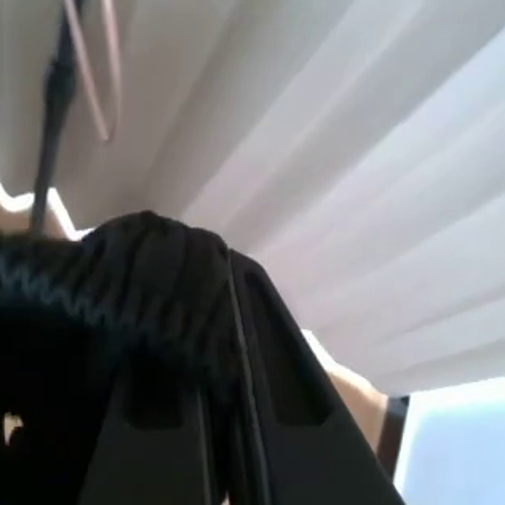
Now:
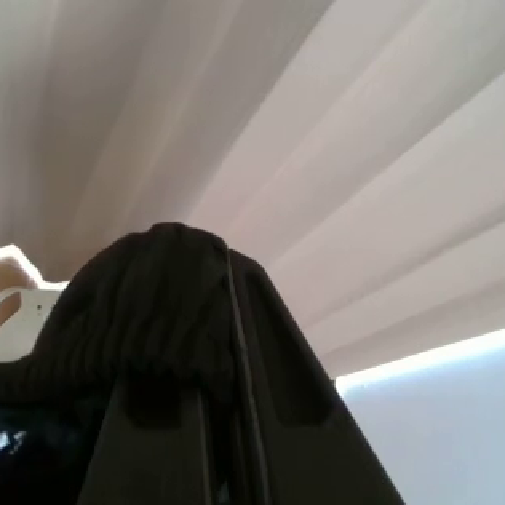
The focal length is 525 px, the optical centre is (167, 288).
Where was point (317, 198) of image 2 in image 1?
[441, 207]
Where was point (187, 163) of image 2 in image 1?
[320, 161]
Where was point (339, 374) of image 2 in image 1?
[412, 392]
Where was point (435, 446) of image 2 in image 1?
out of view
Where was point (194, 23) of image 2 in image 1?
[367, 29]
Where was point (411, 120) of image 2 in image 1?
out of view
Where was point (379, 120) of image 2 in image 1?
out of view
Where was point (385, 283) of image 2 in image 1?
[488, 300]
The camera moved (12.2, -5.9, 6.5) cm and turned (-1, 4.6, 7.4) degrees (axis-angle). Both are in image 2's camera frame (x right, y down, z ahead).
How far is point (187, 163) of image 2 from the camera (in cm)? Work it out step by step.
In image 1: (320, 161)
Lens distortion: small
Corrected for the turn = (320, 161) rotated by (1, -4.6, -7.4) degrees = (258, 138)
Disparity in x = 258 - 187 = 71 px
Pixels from centre = 258 - 167 = 91 px
Depth = (focal length × move right - pixels from centre × move ahead) / disparity = (525 × 12.2 - 91 × 6.5) / 71 = (6405 - 591.5) / 71 = 5813.5 / 71 = 81.9 cm
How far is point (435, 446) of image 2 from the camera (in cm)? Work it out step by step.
In image 1: out of view, so can't triangulate
Depth by eye ≈ 105.2 cm
